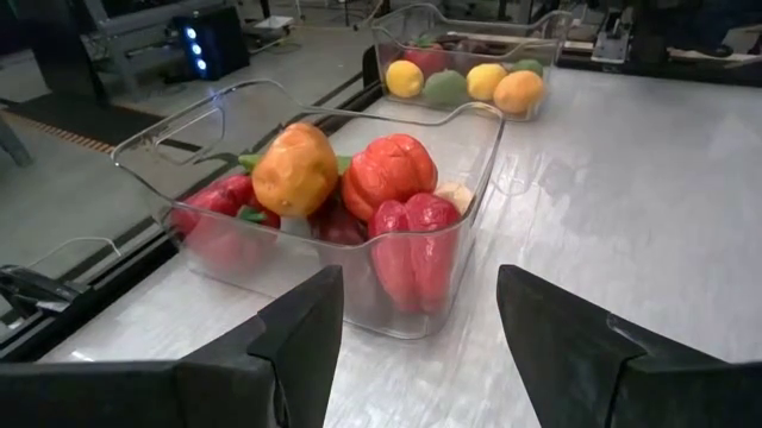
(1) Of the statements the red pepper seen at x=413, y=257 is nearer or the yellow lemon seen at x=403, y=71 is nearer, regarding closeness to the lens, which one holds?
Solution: the red pepper is nearer
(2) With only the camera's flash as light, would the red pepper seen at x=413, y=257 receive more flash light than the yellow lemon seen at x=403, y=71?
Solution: yes
